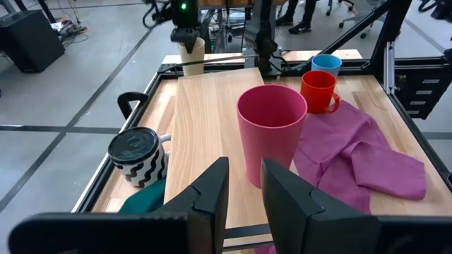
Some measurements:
[request] How far does the green cloth at pixel (145, 201) lie from the point of view of this shot?
[reply] 0.420 metres.
[request] how far left or right do the fingers have to go to be in line with the green cloth at pixel (145, 201)
[reply] Left: 0.163 metres.
[request] If I want the jaws centered on the green cloth at pixel (145, 201) vertically in the wrist view, how far up or down do I go?
[reply] Down: 0.213 metres.
